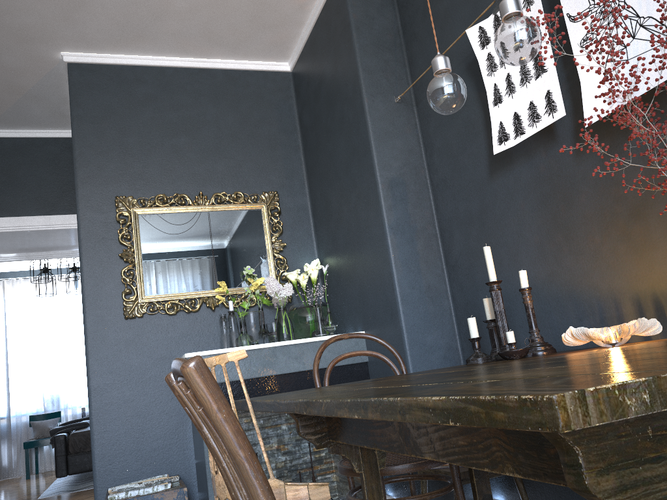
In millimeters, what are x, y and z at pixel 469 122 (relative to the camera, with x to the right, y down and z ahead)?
(634, -637, 2694)

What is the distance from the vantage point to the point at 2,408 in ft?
26.5

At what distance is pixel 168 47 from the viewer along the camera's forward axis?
12.5 ft

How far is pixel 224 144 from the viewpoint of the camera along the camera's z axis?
3.92 meters

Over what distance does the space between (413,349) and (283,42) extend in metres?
2.33

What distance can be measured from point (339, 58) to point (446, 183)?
104 cm

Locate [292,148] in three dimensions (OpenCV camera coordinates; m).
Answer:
(-0.29, -0.79, 4.08)

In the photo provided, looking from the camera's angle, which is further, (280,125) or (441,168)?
(280,125)

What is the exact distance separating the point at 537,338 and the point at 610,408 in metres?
1.52

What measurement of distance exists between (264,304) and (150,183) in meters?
1.07

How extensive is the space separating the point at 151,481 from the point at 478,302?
6.33 feet

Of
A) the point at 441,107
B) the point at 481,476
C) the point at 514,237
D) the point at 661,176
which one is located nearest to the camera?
the point at 441,107

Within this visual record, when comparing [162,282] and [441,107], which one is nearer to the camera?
[441,107]

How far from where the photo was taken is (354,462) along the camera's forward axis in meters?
1.81

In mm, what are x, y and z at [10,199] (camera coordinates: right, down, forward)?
(-2502, -462, 4468)

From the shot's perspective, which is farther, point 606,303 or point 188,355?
point 188,355

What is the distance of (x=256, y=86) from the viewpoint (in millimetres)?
4103

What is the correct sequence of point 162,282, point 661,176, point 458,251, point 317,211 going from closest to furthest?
1. point 661,176
2. point 458,251
3. point 162,282
4. point 317,211

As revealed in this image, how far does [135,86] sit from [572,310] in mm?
3065

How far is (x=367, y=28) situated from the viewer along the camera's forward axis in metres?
3.17

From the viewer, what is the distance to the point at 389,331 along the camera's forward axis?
9.73 feet

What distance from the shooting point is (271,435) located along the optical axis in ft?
11.6

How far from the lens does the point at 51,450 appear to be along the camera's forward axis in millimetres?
8087
